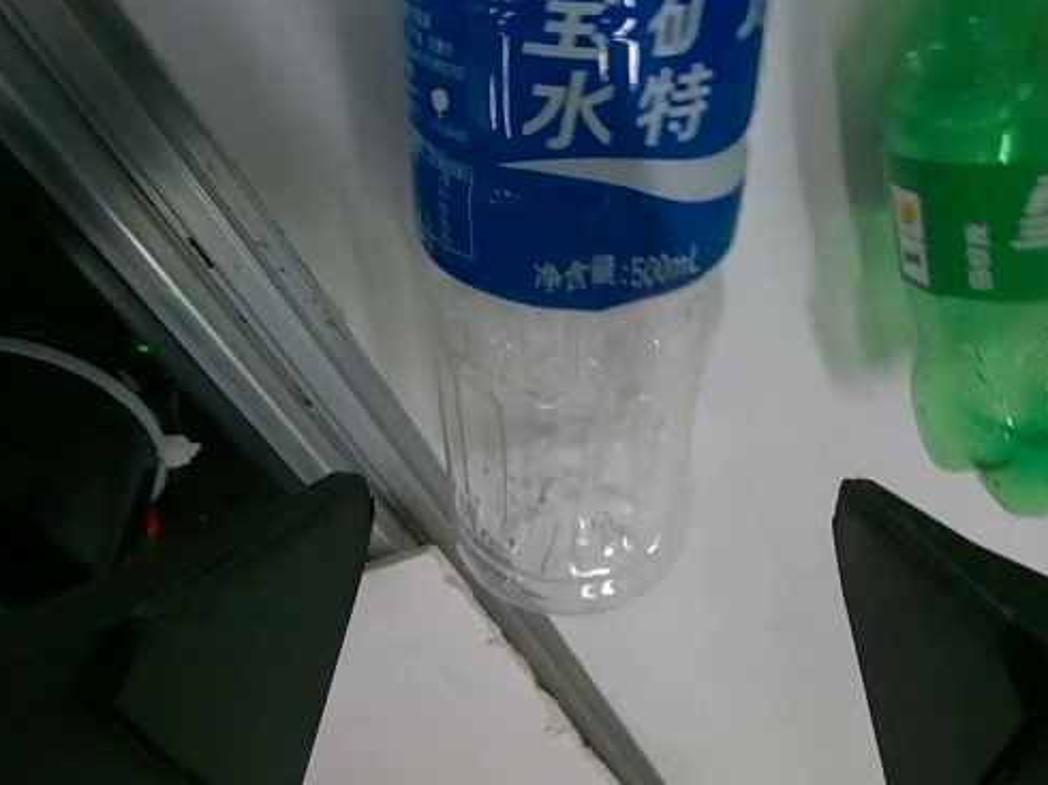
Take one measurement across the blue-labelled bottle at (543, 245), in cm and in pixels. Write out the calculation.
Real span ~ 5.6 cm
Edge pixels: (426, 245), (728, 245)
Span in the image = 728 - 426 = 302 px
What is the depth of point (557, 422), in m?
0.19
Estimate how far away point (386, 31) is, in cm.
17.2
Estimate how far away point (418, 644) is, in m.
0.31
